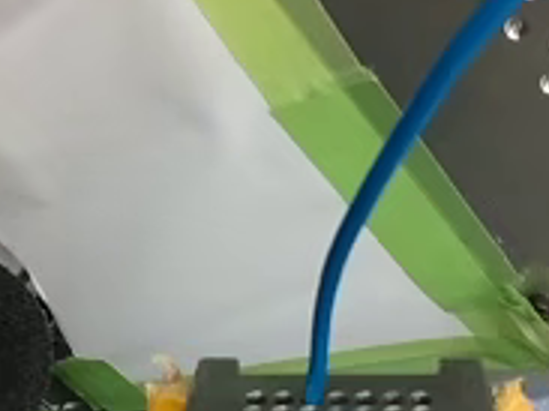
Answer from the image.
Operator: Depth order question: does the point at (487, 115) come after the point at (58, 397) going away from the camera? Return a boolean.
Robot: False
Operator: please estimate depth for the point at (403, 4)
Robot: 259 millimetres or so.
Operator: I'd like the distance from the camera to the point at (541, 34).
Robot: It's about 248 millimetres away.
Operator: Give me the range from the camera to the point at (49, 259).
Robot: The camera is 485 millimetres from the point at (49, 259).
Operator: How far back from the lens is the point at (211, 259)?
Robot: 394 millimetres from the camera.
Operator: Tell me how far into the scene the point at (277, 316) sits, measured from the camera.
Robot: Around 409 millimetres.
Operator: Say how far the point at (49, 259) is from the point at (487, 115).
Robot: roughly 284 millimetres
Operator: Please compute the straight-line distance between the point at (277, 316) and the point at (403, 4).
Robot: The distance is about 187 millimetres.
